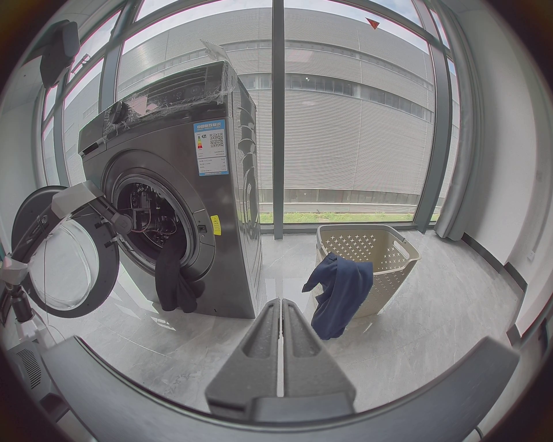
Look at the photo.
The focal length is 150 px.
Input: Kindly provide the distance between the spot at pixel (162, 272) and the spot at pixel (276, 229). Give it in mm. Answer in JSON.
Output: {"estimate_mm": 818}
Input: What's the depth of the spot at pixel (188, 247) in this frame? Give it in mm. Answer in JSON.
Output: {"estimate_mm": 398}
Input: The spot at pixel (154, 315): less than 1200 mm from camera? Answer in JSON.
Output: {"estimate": true}
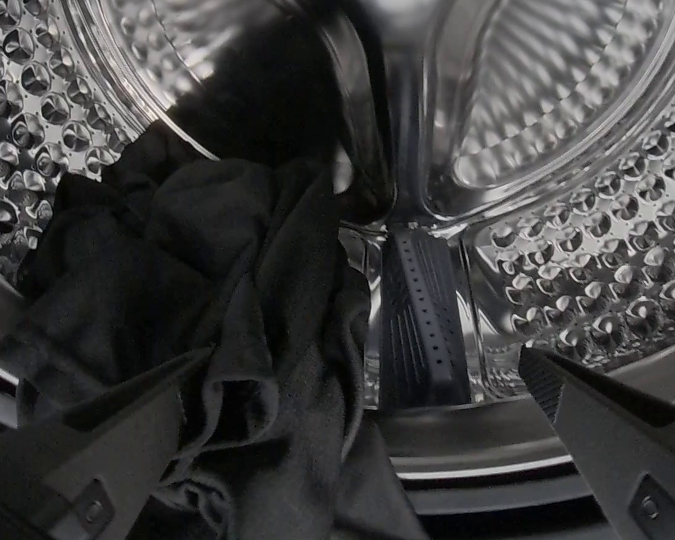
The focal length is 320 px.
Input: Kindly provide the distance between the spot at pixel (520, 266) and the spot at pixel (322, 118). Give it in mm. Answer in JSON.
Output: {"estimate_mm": 211}
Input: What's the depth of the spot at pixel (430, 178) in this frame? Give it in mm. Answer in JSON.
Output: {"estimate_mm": 268}
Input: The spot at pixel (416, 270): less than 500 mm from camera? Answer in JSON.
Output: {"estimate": true}
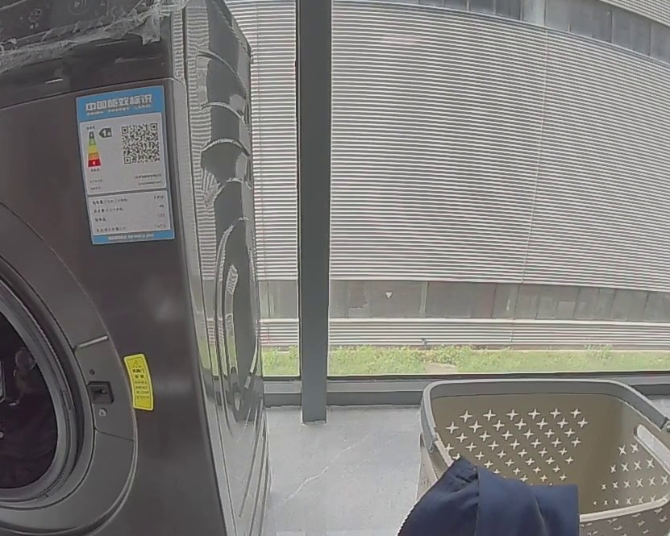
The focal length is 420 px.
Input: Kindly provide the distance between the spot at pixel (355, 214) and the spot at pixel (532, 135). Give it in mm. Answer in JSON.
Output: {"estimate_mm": 530}
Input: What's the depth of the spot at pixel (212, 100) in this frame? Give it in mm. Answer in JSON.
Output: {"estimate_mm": 383}
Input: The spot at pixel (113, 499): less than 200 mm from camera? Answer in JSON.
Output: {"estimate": false}
